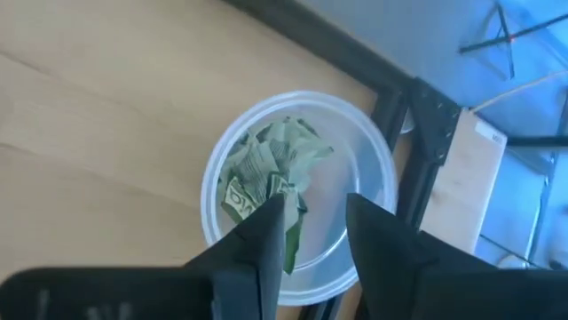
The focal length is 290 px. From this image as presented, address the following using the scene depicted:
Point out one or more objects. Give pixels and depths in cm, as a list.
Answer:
- translucent white cup [364,160]: 17.5 cm

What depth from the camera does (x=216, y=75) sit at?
0.691 feet

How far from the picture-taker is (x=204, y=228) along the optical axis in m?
0.13

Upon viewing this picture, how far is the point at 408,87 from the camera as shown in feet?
0.81

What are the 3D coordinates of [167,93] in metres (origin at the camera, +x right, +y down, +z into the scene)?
(-0.080, -0.045, 0.199)

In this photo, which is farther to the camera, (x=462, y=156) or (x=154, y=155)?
(x=462, y=156)

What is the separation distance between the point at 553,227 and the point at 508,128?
72.7cm

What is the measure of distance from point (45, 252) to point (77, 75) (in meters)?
0.11

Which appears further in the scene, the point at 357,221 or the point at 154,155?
the point at 154,155

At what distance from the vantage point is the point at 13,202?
17.0cm

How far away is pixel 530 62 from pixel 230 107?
2.02 meters

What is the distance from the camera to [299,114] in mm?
154

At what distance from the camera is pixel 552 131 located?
164.8cm

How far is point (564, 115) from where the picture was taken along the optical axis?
168.9 centimetres

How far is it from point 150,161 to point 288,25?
0.465 ft

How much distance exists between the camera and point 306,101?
0.479 ft

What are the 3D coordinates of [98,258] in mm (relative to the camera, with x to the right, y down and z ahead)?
(-120, 65, 186)

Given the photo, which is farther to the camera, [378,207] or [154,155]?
[154,155]
